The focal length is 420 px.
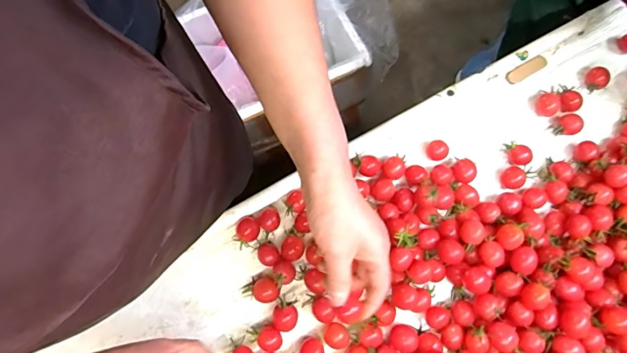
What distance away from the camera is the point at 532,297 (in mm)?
450

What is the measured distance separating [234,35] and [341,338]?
0.34m

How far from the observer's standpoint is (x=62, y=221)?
20.3cm

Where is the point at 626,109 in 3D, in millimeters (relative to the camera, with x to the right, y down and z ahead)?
(423, -90, 571)

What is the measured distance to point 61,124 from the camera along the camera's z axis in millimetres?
177

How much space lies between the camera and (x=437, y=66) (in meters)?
1.67

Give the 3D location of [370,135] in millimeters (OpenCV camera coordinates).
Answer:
(74, -53, 546)

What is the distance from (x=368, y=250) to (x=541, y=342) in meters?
0.24

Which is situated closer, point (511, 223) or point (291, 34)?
point (291, 34)

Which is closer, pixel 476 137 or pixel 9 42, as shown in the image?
pixel 9 42

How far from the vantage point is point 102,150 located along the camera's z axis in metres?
0.20

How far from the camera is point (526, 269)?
475 mm

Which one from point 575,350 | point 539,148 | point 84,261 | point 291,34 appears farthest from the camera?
point 539,148

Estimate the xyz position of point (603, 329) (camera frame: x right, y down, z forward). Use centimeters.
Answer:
(31.5, 16.6, 45.9)

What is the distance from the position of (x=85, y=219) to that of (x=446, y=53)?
162.0 centimetres

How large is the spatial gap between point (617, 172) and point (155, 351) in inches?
20.93

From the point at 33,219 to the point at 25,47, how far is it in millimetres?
78

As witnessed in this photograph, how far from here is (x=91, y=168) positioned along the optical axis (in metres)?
0.20

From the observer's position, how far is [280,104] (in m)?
0.36

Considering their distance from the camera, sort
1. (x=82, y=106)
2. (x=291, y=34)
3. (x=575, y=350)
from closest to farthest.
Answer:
(x=82, y=106)
(x=291, y=34)
(x=575, y=350)

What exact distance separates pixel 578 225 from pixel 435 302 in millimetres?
187

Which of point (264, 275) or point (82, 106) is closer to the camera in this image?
point (82, 106)

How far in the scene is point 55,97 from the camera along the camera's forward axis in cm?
16.9
